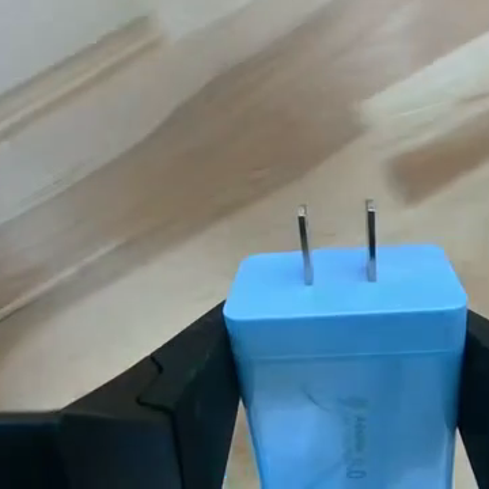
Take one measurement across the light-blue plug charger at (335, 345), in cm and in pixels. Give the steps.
True span ≈ 4.4 cm
Edge pixels: (231, 345), (463, 345)
Span in pixels = 463 - 231 = 232 px
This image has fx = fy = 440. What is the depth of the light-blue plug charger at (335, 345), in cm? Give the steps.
Depth = focal length · true span / span in pixels = 440 · 4.4 / 232 = 8.3 cm
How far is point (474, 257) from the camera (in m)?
0.182
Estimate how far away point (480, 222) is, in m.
0.177
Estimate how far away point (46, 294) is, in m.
0.154
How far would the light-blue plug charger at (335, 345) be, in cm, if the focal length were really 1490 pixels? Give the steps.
Depth = focal length · true span / span in pixels = 1490 · 4.4 / 232 = 28.3 cm
